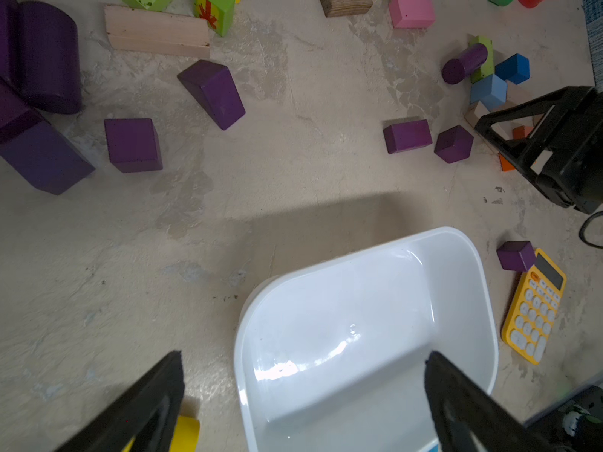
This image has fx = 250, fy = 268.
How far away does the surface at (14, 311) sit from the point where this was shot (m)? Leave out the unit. 0.175
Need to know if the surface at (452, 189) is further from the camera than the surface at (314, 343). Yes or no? yes
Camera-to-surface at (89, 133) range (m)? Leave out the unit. 0.195
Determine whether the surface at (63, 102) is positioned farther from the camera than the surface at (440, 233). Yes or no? no
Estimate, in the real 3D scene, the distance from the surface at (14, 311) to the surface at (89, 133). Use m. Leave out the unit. 0.127
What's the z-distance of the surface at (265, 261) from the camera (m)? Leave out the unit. 0.237
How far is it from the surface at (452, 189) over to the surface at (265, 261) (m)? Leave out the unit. 0.264
